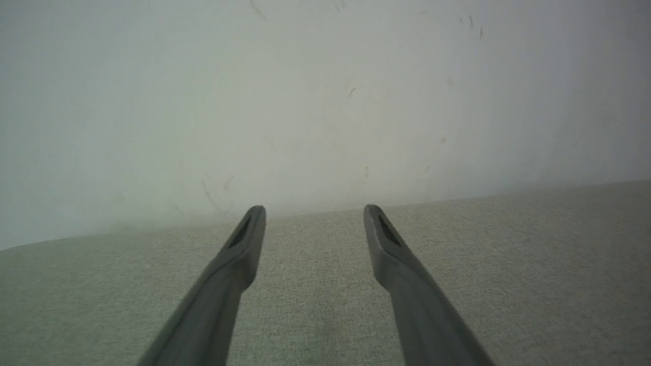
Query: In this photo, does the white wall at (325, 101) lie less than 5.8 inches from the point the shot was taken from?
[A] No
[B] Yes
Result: [A]
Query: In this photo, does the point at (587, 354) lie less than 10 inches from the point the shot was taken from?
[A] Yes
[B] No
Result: [A]
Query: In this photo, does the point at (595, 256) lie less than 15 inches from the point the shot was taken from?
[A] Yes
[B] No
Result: [A]
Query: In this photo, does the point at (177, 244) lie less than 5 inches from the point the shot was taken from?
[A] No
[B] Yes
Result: [A]
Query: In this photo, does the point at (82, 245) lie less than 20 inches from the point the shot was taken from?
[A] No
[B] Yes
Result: [B]
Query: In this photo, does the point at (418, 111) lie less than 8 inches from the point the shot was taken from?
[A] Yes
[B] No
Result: [B]
